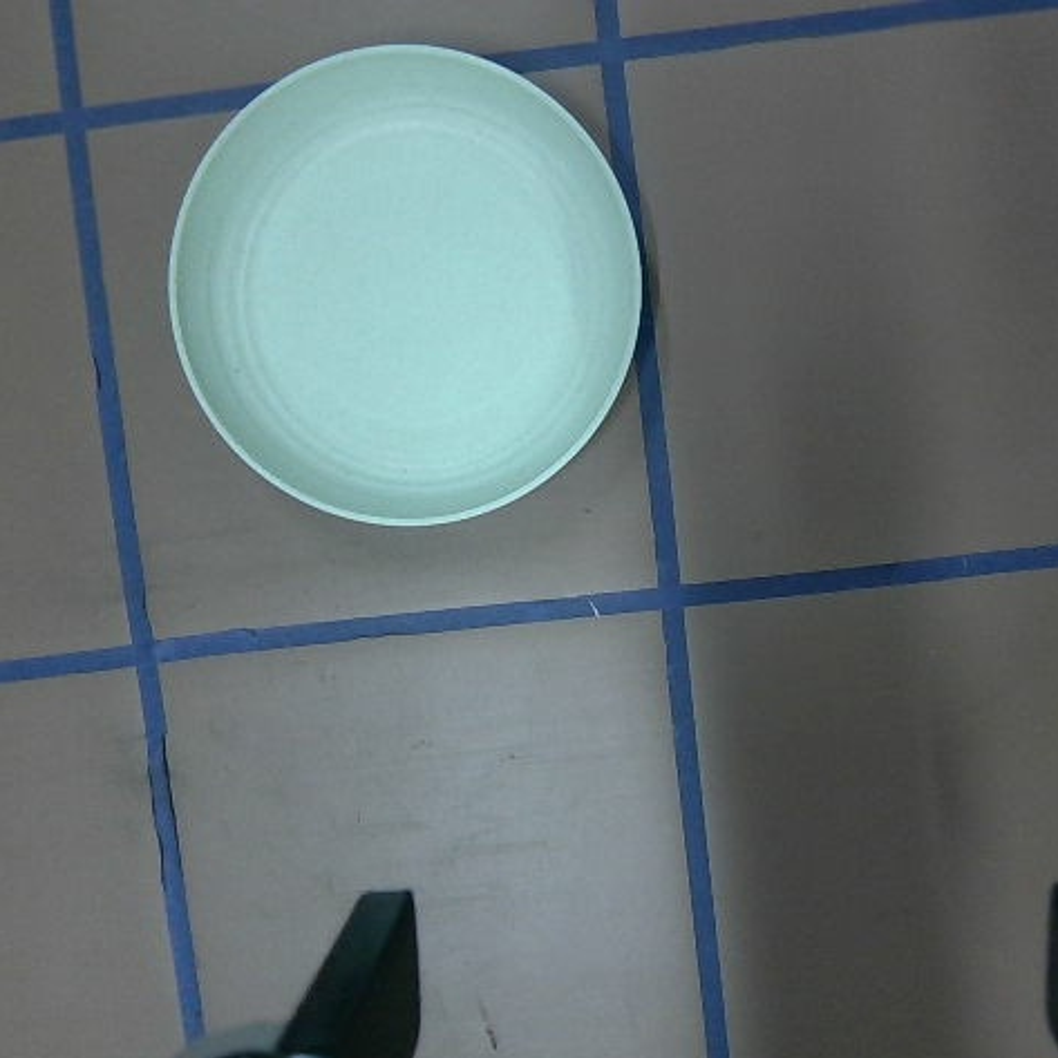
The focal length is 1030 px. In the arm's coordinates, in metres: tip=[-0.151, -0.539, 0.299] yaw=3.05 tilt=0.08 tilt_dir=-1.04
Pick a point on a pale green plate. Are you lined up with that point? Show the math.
Pale green plate: pixel (403, 274)
Where the gripper would land: (704, 639)
Gap right in the picture ≈ -0.130 m
Gap up in the picture ≈ 0.162 m
Picture right, in the arm's axes = (cos(yaw), sin(yaw)) = (cos(3.05), sin(3.05)) = (-0.996, 0.091)
Picture up, in the arm's axes = (-sin(yaw), cos(yaw)) = (-0.091, -0.996)
Move = gap right × picture right + gap up × picture up = -0.130 × (-0.996, 0.091) + 0.162 × (-0.091, -0.996) = (0.115, -0.173) m
Goal = tip + move = (-0.151, -0.539) + (0.115, -0.173) = (-0.036, -0.712) m
Length of the move = √(0.115² + (-0.173)²) = 0.208 m
Lined up (within 0.02 m)? 0.208 ≥ 0.02, so no
